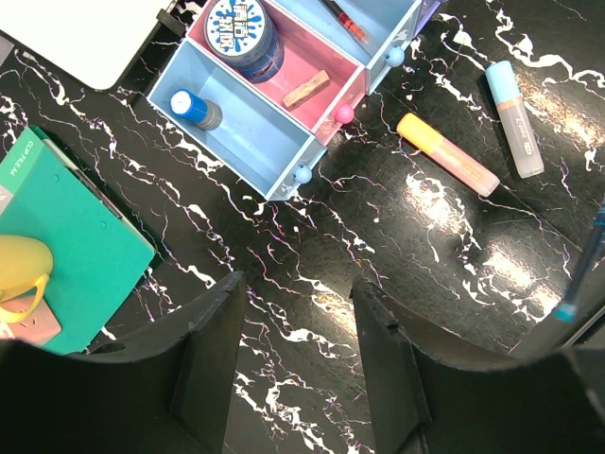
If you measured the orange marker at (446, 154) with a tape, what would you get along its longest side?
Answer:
~11.7 centimeters
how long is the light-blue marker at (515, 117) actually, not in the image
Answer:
~11.7 centimeters
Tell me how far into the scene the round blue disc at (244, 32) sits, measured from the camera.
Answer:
~34.9 centimeters
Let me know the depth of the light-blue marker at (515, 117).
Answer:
~36.3 centimeters
